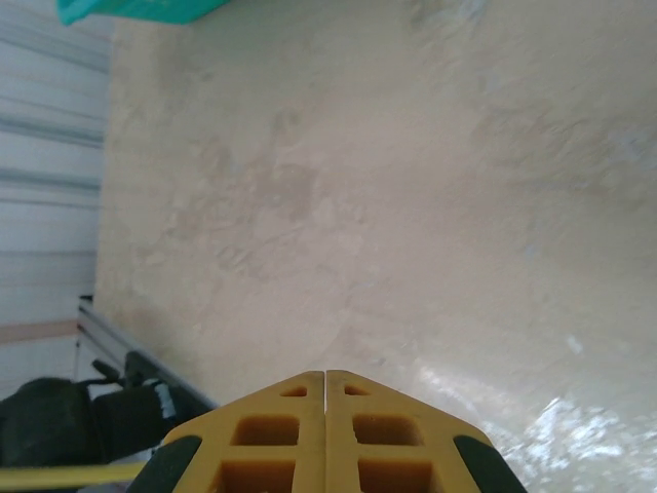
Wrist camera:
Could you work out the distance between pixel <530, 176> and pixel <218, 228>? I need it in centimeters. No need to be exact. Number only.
27
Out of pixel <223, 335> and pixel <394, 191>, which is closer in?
pixel <394, 191>
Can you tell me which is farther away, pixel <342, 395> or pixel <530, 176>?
pixel <530, 176>
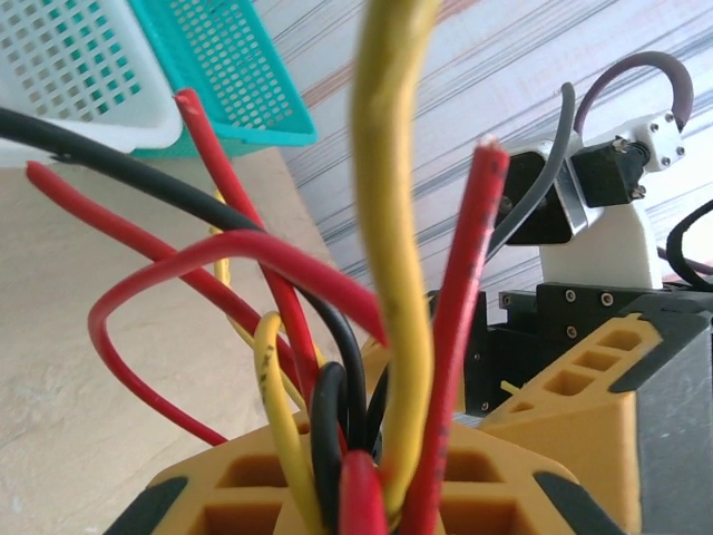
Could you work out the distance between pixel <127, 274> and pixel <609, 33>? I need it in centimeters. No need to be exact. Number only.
68
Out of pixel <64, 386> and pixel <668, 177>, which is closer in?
pixel <64, 386>
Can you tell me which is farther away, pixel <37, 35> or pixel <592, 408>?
pixel <37, 35>
